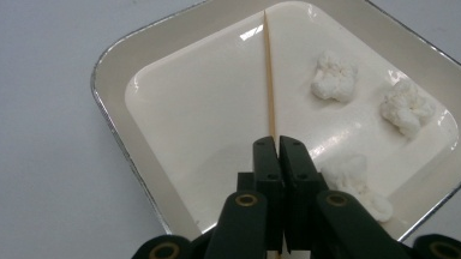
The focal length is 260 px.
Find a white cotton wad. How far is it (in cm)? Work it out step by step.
Pixel: (333, 83)
Edges: (316, 72), (354, 82)
Size in pixels = √((354 - 316)² + (82 - 72)²) = 39 px
Real size ≈ 2.0 cm
Depth = focal length · real size / size in pixels = 260 · 2.0 / 39 = 13.3 cm
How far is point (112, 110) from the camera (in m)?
0.117
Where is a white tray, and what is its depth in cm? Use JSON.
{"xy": [183, 102], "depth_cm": 13.5}
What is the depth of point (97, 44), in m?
0.157
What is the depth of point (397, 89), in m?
0.124
